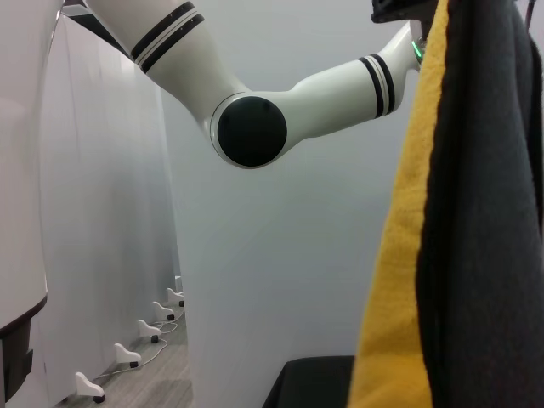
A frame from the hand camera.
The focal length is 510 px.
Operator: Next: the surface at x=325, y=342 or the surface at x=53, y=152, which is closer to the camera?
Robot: The surface at x=325, y=342
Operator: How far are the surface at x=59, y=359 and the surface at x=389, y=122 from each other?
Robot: About 2.07 m
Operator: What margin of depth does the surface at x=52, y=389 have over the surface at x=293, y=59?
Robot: About 1.49 m
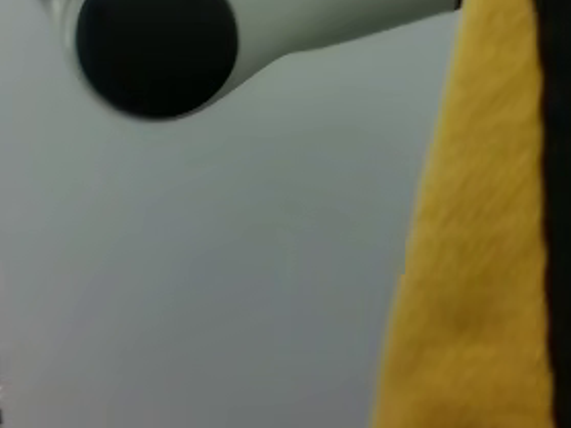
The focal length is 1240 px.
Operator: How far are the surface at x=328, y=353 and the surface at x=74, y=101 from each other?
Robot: About 0.22 m
